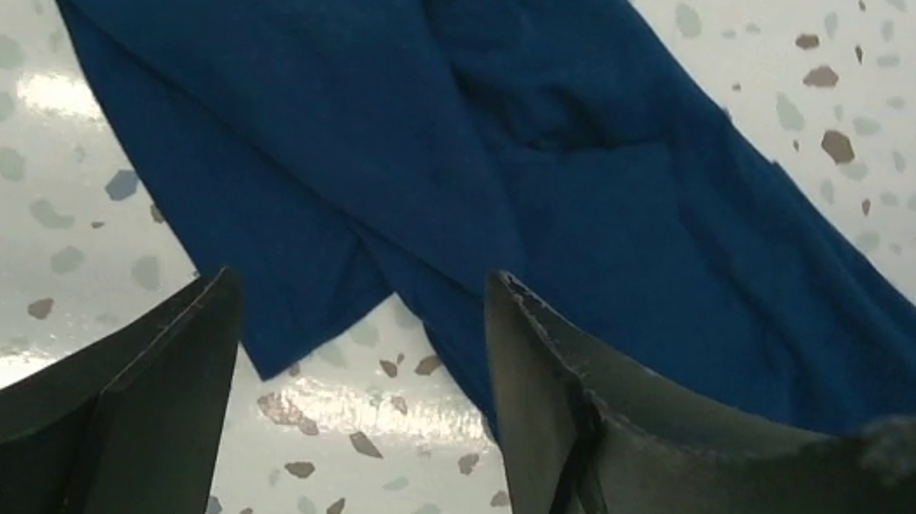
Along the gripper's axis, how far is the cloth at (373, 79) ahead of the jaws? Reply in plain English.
Still 14cm.

